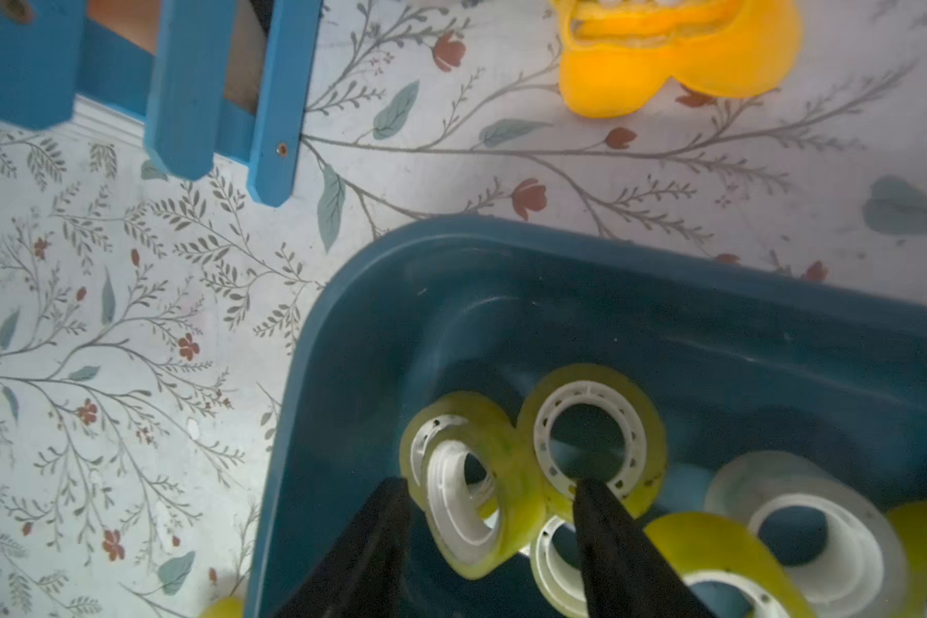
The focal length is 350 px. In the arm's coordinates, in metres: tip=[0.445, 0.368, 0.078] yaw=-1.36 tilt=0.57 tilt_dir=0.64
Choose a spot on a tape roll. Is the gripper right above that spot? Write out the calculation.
Tape roll: pixel (853, 582)
Going straight down, the gripper lands at: (500, 484)
Gap right in the picture: about 0.104 m
Gap up in the picture: about -0.028 m
Picture right, in the arm's axes = (cos(yaw), sin(yaw)) = (cos(-1.36), sin(-1.36)) = (0.209, -0.978)
Picture up, in the arm's axes = (-sin(yaw), cos(yaw)) = (0.978, 0.209)
Move = gap right * picture right + gap up * picture up = 0.104 * (0.209, -0.978) + (-0.028) * (0.978, 0.209) = (-0.006, -0.108) m
Goal = tip + move = (0.445, 0.368) + (-0.006, -0.108) = (0.439, 0.260) m
Distance to move = sqrt((-0.006)^2 + (-0.108)^2) = 0.108 m
Lined up (within 0.02 m)? 0.108 >= 0.02, so no
